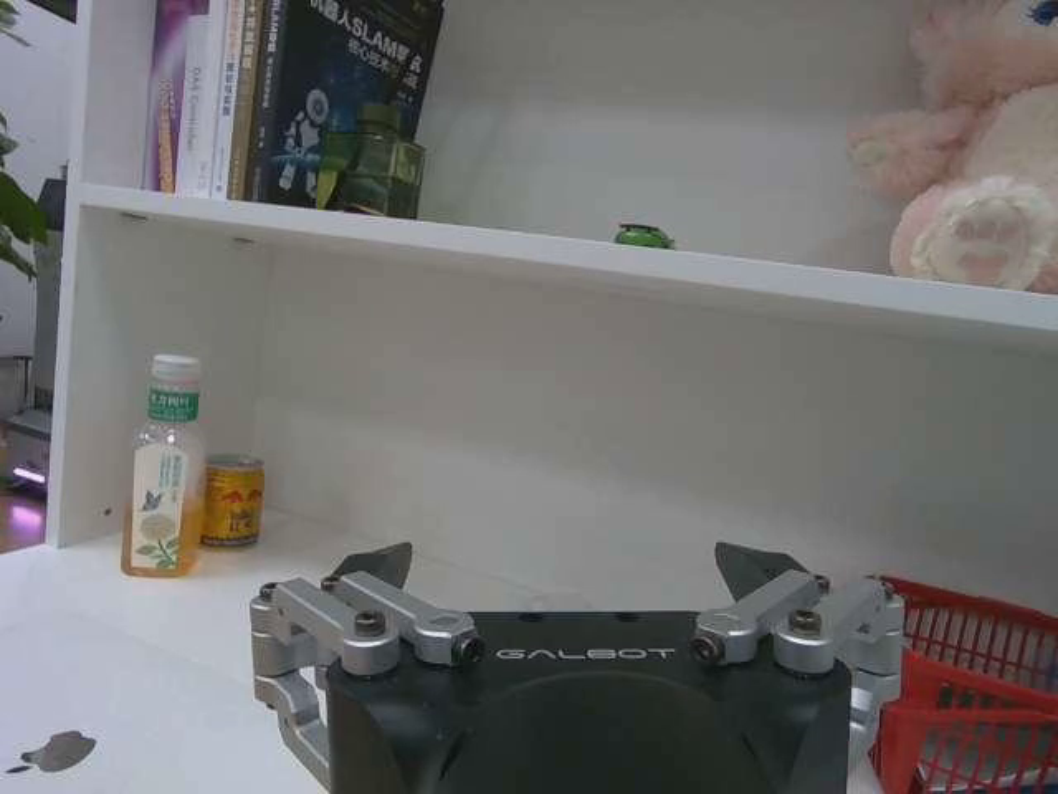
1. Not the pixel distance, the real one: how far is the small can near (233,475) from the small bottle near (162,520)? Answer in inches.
3.5 inches.
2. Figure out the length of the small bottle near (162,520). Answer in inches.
8.0 inches.
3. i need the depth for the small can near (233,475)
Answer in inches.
26.0 inches.
